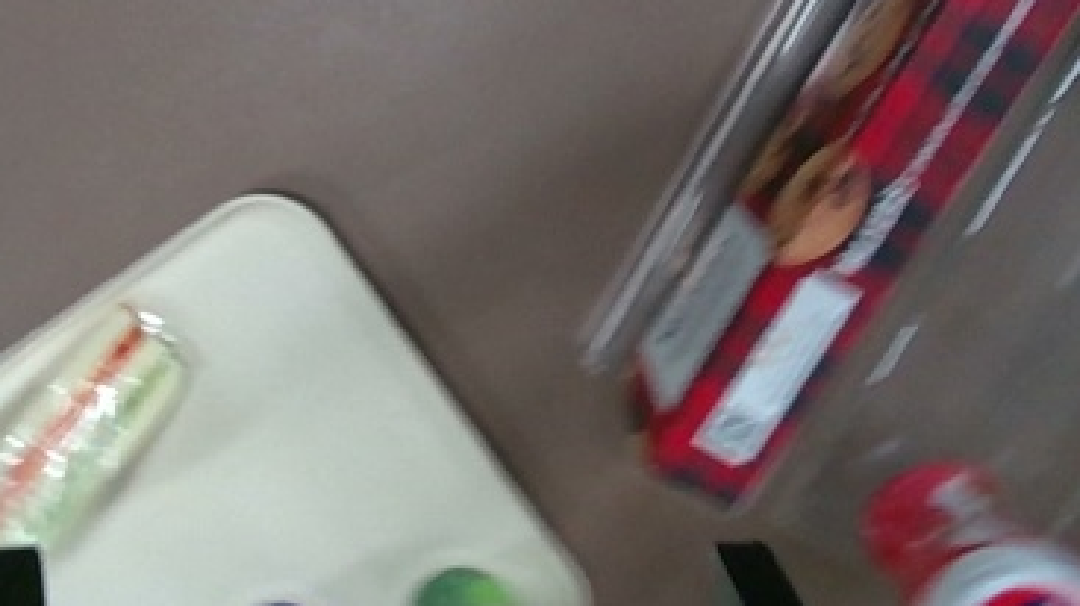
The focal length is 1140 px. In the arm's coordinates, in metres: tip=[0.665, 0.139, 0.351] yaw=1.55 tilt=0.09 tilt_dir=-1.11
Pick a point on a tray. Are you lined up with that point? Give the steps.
Tray: at (360, 430)
Going straight down, the gripper lands at: (509, 148)
Error right in the image ≈ -0.070 m
Error up in the image ≈ -0.133 m
Image right, in the arm's axes = (cos(yaw), sin(yaw)) = (cos(1.55), sin(1.55)) = (0.021, 1.000)
Image up, in the arm's axes = (-sin(yaw), cos(yaw)) = (-1.000, 0.021)
Move = error right × image right + error up × image up = -0.070 × (0.021, 1.000) + (-0.133) × (-1.000, 0.021) = (0.132, -0.073) m
Target = tip + move = (0.665, 0.139) + (0.132, -0.073) = (0.797, 0.066) m
Distance to move = √(0.132² + (-0.073)²) = 0.151 m
Lined up (within 0.02 m)? 0.151 ≥ 0.02, so no
